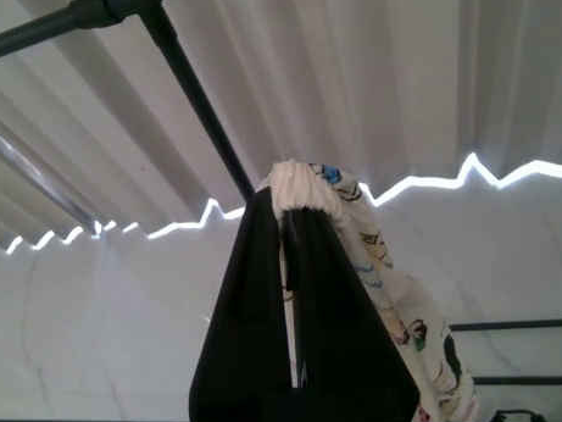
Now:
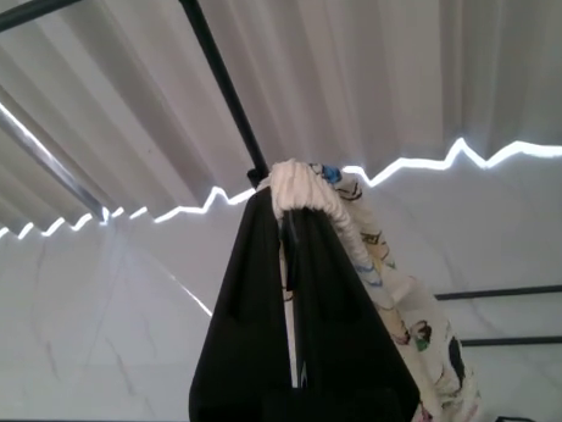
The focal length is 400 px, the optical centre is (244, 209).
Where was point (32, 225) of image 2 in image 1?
[20, 238]
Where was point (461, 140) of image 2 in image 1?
[473, 157]
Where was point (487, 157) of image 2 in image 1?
[501, 176]
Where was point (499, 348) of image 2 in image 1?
[516, 387]
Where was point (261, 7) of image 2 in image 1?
[260, 19]
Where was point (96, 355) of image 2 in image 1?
[88, 381]
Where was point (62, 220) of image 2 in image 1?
[52, 233]
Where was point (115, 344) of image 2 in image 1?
[107, 370]
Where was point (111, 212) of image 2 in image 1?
[103, 225]
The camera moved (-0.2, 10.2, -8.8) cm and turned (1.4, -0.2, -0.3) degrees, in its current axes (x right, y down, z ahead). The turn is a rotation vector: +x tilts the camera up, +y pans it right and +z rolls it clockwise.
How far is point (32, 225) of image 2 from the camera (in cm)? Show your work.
In image 1: (20, 238)
Lens distortion: small
With the camera's turn undone = (20, 238) rotated by (-1.4, 0.2, 0.3) degrees = (21, 247)
Disparity in y = 247 - 225 = 22 px
Pixels from centre = 247 - 209 = 38 px
Depth = (focal length × move down - pixels from centre × move ahead) / disparity = (400 × 10.2 - 38 × (-8.8)) / 22 = (4080 - (-334.4)) / 22 = 4414.4 / 22 = 200.7 cm
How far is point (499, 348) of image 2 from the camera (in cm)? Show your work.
In image 1: (516, 387)
Lens distortion: small
With the camera's turn undone = (516, 387) rotated by (-1.4, 0.2, 0.3) degrees = (520, 401)
Disparity in y = 401 - 348 = 53 px
Pixels from centre = 401 - 209 = 192 px
Depth = (focal length × move down - pixels from centre × move ahead) / disparity = (400 × 10.2 - 192 × (-8.8)) / 53 = (4080 - (-1689.6)) / 53 = 5769.6 / 53 = 108.9 cm
